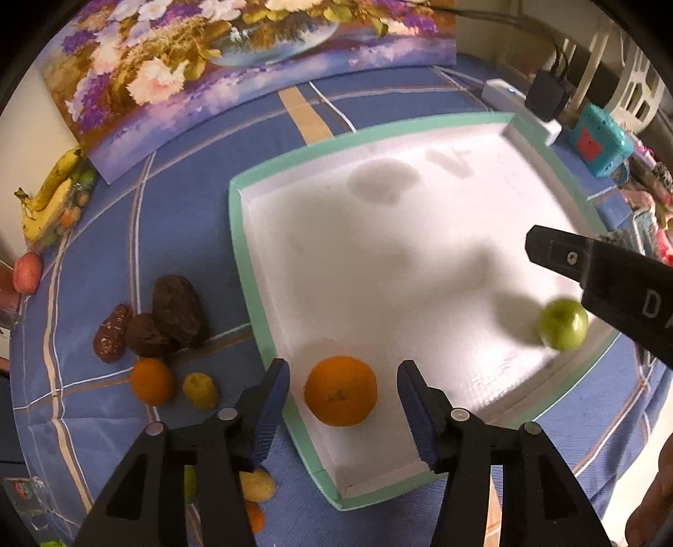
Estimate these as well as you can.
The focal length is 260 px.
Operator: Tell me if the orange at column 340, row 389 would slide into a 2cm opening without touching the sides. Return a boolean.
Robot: False
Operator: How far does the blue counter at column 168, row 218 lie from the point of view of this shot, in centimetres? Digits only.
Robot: 20.1
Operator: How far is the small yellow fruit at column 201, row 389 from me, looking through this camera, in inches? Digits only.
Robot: 5.5
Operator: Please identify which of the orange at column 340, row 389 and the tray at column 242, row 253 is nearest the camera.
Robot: orange
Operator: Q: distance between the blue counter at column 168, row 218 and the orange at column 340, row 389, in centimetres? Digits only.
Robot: 22.0
